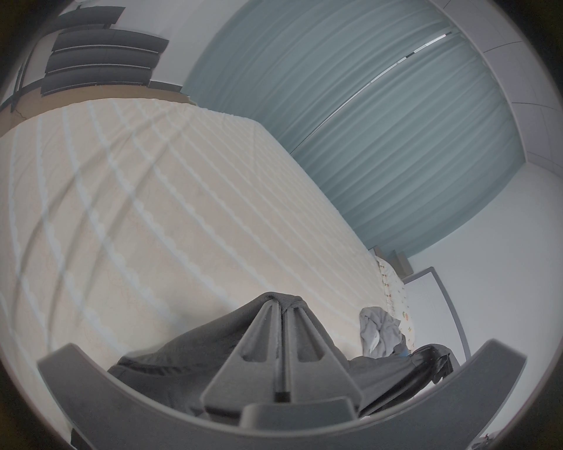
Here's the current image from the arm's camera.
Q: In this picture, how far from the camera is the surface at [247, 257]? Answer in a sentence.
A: In camera coordinates, the surface at [247, 257] has a depth of 303 mm.
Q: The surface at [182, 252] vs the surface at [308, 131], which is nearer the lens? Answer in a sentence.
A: Of the two, the surface at [182, 252] and the surface at [308, 131], the one nearest the camera is the surface at [182, 252].
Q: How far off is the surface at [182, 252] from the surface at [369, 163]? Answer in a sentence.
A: In the real scene, the surface at [369, 163] and the surface at [182, 252] are separated by 1450 mm, point to point.
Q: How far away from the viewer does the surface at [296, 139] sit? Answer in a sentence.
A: The surface at [296, 139] lies at roughly 1266 mm from the camera.
